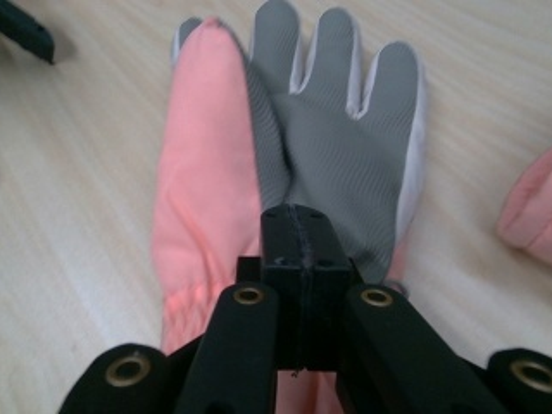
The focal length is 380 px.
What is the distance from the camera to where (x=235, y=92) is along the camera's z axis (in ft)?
0.554

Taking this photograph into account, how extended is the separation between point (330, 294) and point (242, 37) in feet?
0.598

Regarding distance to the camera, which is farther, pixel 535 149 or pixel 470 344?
pixel 535 149

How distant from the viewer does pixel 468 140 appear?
174mm

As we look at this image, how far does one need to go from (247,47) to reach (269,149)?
0.266 ft

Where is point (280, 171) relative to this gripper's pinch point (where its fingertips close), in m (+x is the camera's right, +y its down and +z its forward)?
(0.000, -0.024, 0.050)

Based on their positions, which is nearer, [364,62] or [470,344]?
[470,344]

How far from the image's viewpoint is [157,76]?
8.21 inches

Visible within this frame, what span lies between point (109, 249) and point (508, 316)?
0.164 m

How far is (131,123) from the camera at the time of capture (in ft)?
0.643

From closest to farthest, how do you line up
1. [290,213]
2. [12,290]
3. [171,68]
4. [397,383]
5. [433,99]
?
1. [397,383]
2. [290,213]
3. [12,290]
4. [433,99]
5. [171,68]

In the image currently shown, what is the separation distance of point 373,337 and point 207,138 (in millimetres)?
120

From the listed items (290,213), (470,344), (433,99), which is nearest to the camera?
(290,213)

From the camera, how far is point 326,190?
0.495ft

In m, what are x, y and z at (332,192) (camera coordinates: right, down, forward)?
(0.022, -0.006, 0.150)

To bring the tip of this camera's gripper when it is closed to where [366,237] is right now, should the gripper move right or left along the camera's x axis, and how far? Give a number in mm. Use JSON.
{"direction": "right", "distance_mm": 30}

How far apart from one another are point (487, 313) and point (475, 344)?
0.013 metres

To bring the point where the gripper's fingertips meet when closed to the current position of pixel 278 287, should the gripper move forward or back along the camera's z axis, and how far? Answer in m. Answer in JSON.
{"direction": "back", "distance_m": 0.034}

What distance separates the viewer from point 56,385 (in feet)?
0.466

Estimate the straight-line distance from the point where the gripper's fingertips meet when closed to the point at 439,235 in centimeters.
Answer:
7.8

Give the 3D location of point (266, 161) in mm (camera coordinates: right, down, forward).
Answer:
(-4, -20, 162)

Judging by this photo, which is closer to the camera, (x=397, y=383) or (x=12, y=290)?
(x=397, y=383)

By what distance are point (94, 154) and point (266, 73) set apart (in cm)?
9.9

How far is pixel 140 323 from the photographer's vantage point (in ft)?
0.493

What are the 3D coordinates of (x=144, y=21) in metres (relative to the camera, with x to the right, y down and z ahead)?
(-0.083, -0.117, 0.230)

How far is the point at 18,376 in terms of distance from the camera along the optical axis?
14.4 centimetres

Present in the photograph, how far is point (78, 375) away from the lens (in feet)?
0.469
